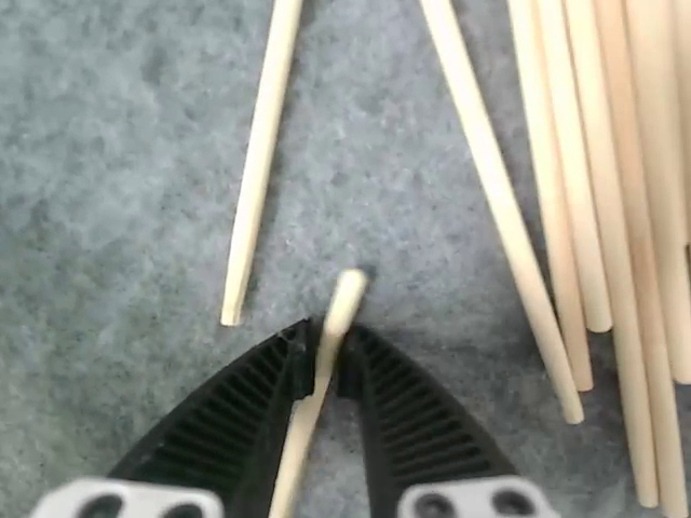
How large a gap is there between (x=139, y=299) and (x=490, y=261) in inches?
3.47

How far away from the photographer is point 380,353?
11.0cm

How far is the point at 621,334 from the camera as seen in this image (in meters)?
0.11

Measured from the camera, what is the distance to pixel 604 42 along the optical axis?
0.11 m

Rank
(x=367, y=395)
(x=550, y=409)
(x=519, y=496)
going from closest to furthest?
(x=519, y=496) < (x=367, y=395) < (x=550, y=409)

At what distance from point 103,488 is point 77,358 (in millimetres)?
66

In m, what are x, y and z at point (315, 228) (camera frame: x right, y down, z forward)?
(-0.010, -0.008, 0.119)

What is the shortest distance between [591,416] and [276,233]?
92 millimetres

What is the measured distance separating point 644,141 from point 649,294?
34 millimetres

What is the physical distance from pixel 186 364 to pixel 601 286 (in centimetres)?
10.3

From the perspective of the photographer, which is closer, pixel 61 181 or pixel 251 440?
pixel 251 440

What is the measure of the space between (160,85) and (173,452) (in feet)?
0.27

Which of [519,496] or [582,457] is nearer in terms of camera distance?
[519,496]

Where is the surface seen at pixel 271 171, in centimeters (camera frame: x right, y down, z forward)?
(-2.0, -2.1, 11.7)

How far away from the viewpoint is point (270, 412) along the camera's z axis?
9.5 cm

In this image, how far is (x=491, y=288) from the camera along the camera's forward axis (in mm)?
120

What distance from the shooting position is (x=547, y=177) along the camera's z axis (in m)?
0.11

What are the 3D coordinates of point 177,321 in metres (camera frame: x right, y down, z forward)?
(-0.045, 0.016, 0.124)

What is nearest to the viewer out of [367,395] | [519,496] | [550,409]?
[519,496]

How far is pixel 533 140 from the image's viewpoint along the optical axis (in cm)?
11.0

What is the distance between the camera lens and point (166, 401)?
0.419 ft

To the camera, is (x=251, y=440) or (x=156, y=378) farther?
(x=156, y=378)

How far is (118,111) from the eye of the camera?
4.59 inches
